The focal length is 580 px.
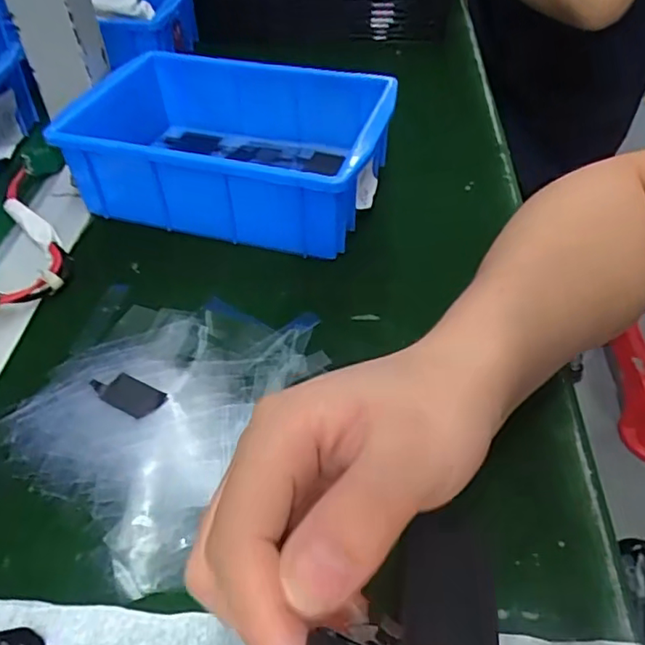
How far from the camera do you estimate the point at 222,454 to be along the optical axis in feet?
0.891

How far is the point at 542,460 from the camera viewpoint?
25.8 cm

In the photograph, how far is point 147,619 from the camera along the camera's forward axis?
22.4 centimetres

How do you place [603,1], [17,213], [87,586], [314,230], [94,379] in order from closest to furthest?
1. [87,586]
2. [94,379]
3. [314,230]
4. [17,213]
5. [603,1]

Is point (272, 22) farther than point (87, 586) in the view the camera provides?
Yes

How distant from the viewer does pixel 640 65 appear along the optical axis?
73.7 cm

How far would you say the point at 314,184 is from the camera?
0.312m

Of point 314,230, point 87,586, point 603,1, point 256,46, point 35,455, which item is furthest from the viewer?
point 256,46

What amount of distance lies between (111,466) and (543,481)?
0.637 ft

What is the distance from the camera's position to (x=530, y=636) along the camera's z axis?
0.709 feet

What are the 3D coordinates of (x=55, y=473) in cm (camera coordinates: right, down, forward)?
(-12.2, 6.9, 26.6)

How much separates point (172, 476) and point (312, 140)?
0.266m

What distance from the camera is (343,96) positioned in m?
0.402

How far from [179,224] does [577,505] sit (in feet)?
0.919

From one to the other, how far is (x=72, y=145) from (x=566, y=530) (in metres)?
0.337

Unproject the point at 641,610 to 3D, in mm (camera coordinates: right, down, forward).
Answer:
(209, 189, 380)

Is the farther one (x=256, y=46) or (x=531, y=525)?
(x=256, y=46)

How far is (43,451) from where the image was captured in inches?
10.78

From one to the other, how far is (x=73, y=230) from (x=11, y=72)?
144 millimetres

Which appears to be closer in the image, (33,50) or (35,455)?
(35,455)

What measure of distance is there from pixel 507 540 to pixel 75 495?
18.8cm

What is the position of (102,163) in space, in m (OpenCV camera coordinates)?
(-0.136, -0.098, 0.360)

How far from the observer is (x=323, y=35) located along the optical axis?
58.8cm
